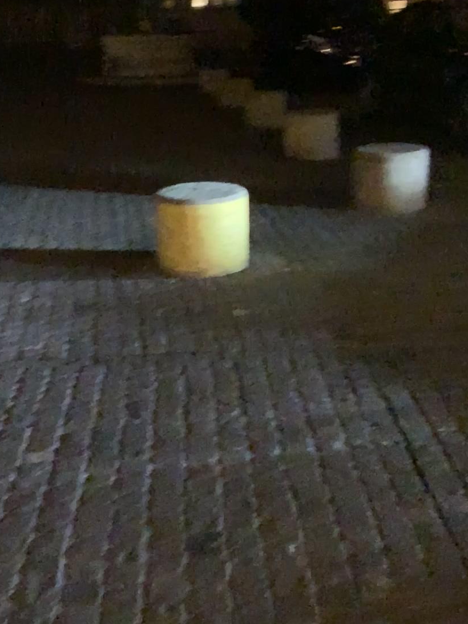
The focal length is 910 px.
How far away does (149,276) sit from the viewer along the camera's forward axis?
4815 millimetres

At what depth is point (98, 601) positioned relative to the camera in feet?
7.40

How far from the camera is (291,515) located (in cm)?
260

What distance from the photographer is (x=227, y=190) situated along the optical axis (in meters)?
4.94

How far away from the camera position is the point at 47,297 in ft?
14.8

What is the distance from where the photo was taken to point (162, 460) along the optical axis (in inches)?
115

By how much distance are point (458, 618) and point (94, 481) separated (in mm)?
1140

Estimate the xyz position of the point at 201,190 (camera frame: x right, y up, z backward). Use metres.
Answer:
(-0.18, 0.66, -4.93)

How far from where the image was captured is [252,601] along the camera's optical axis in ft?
7.38

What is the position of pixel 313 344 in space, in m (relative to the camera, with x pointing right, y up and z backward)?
(0.34, -0.14, -3.91)

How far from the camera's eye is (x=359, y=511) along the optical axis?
261cm

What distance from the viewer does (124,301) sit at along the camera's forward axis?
4.46 meters

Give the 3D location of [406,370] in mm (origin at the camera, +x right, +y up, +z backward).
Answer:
(678, -227, -3608)
